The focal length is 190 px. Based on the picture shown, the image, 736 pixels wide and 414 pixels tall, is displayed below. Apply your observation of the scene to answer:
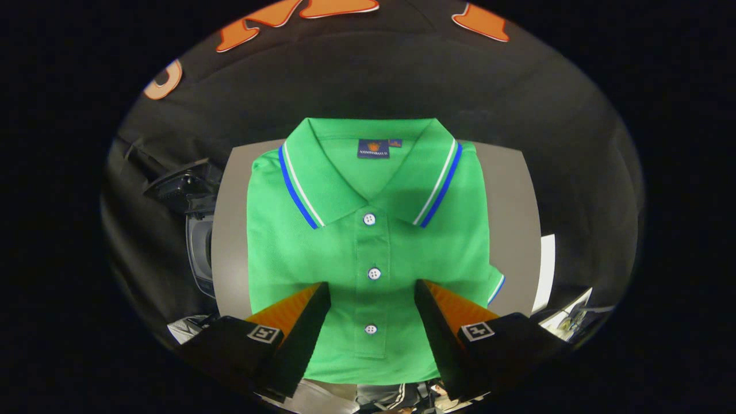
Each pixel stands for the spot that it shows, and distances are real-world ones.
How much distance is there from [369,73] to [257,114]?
0.405m

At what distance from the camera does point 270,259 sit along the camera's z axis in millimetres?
160

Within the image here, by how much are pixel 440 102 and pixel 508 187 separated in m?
0.457

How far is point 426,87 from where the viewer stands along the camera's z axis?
0.415 metres

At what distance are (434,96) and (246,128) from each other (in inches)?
26.86

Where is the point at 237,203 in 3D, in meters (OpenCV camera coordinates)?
(-0.261, -0.025, 0.296)

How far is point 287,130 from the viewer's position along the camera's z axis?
59.7cm

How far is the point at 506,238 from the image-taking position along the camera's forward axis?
0.637 feet

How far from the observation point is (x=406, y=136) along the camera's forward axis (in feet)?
0.709

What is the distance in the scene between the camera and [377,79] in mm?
391

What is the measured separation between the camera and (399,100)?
48.1cm

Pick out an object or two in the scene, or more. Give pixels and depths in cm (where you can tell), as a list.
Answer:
- grey table (512, 230): 19.7 cm
- white panel (546, 270)

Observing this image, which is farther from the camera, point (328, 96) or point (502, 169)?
point (328, 96)

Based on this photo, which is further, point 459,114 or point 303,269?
point 459,114

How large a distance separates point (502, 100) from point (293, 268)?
774mm

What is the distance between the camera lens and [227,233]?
283 millimetres

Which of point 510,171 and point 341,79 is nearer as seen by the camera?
point 510,171

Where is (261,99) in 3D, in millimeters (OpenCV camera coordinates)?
(-348, -415, 402)
